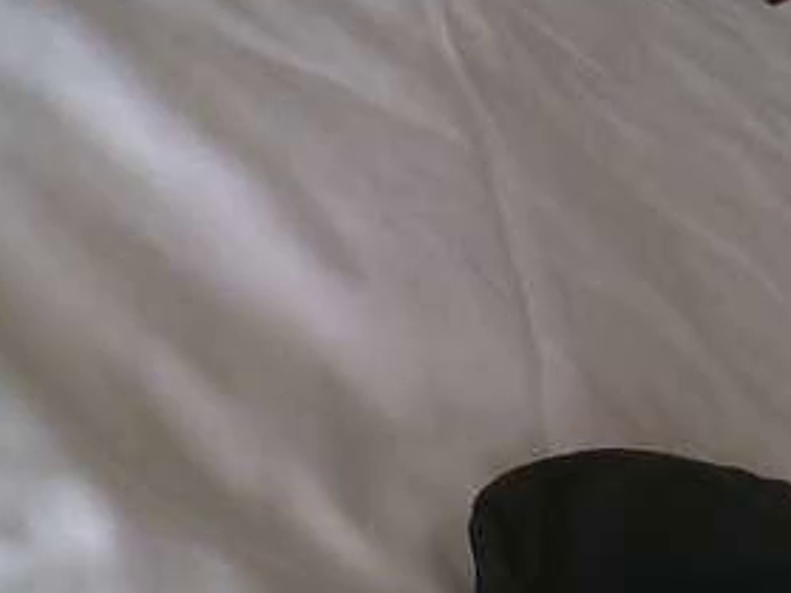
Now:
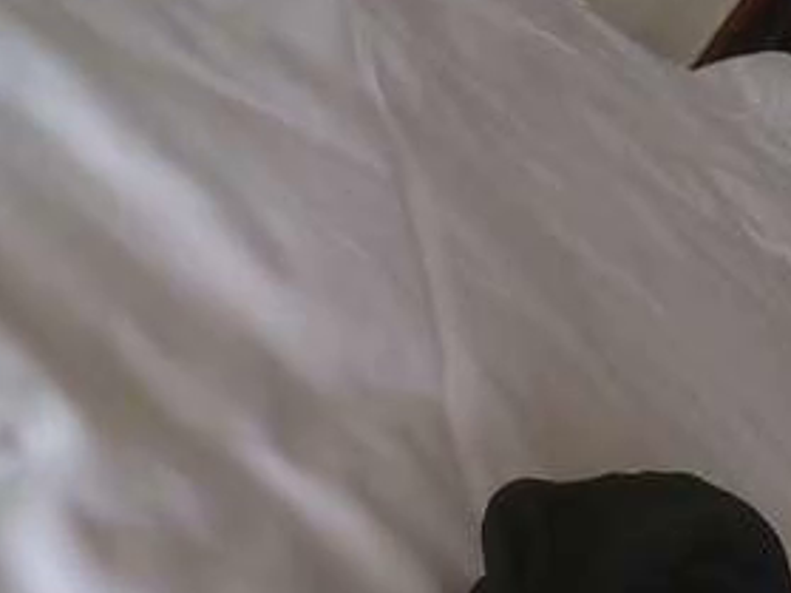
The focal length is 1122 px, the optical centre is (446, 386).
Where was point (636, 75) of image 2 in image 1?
[721, 13]
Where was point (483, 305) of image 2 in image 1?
[579, 297]
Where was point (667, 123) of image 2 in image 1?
[758, 65]
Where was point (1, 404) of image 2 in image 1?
[3, 479]
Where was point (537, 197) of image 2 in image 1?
[628, 160]
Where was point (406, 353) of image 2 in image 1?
[494, 363]
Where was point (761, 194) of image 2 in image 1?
out of view
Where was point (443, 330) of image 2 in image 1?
[535, 332]
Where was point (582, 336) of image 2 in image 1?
[691, 325]
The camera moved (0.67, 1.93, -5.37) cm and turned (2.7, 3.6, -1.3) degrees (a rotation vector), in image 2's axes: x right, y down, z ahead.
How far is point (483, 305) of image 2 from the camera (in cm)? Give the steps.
Match in image 1: (579, 297)
Lens distortion: small
Corrected for the turn = (579, 297) rotated by (-2.7, -3.6, 1.3) degrees = (509, 353)
Disparity in y = 353 - 305 = 48 px
Pixels from centre = 353 - 386 = -33 px
Depth = (focal length × move down - pixels from centre × move ahead) / disparity = (1122 × 1.93 - (-33) × (-5.37)) / 48 = (2165.46 - 177.21) / 48 = 1988.25 / 48 = 41.4 cm
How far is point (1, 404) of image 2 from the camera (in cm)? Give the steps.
Match in image 1: (3, 479)
Lens distortion: small
Corrected for the turn = (3, 479) rotated by (-2.7, -3.6, 1.3) degrees = (-86, 525)
Disparity in y = 525 - 404 = 121 px
Pixels from centre = 525 - 386 = 139 px
Depth = (focal length × move down - pixels from centre × move ahead) / disparity = (1122 × 1.93 - 139 × (-5.37)) / 121 = (2165.46 - (-746.43)) / 121 = 2911.89 / 121 = 24.1 cm
